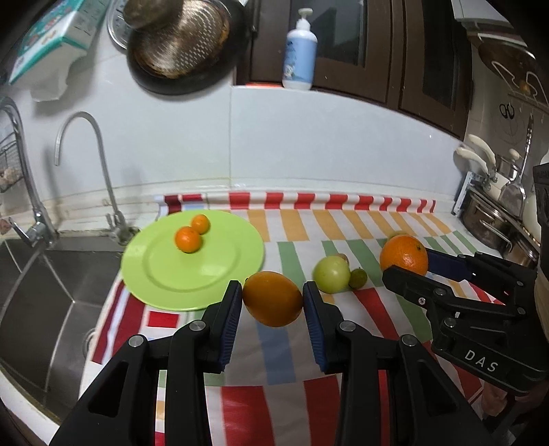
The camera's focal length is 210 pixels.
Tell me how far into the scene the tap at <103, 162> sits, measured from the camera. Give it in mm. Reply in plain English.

From the viewpoint of this photo, the tap at <103, 162> is 253 mm away.

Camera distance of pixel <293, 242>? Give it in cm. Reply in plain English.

The distance from the camera to pixel <293, 242> is 35.3 cm.

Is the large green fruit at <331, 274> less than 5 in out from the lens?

No.

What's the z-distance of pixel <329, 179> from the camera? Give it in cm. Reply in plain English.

Relative to the camera, pixel <329, 179> sits at a depth of 44.2 cm.

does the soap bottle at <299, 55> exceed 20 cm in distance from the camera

Yes.

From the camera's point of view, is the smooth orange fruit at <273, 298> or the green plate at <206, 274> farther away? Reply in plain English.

Checking the green plate at <206, 274> against the smooth orange fruit at <273, 298>, the farther from the camera turns out to be the green plate.

